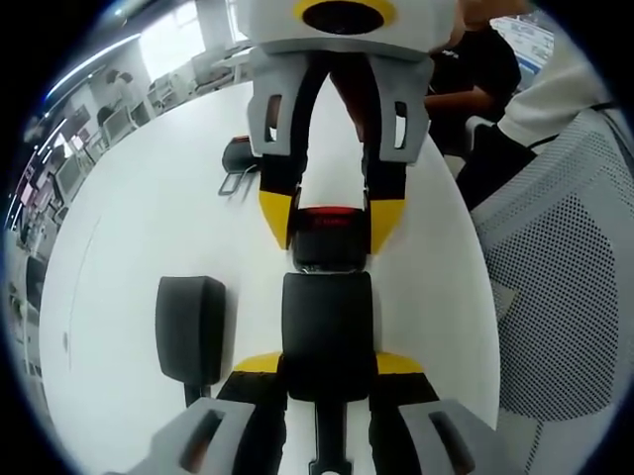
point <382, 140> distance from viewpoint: 3.8 inches.
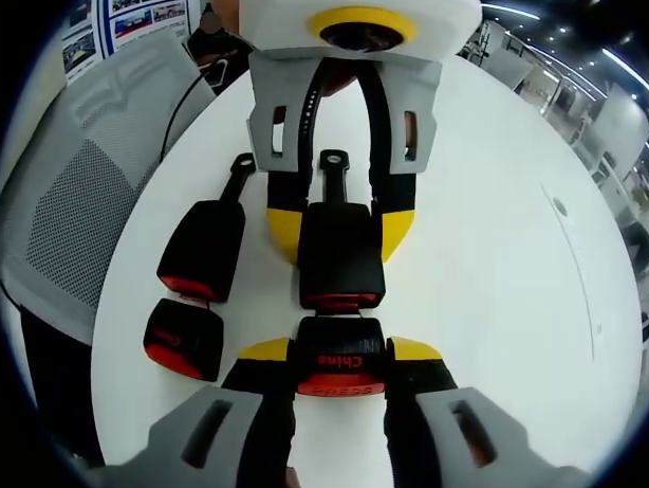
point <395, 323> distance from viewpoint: 5.5 inches.
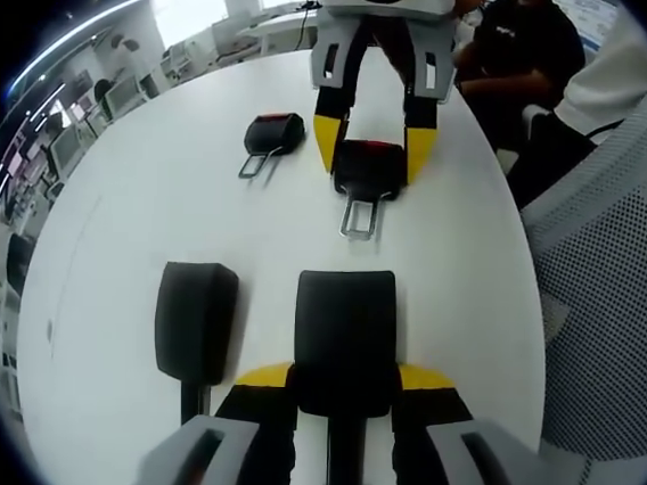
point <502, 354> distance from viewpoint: 4.1 inches.
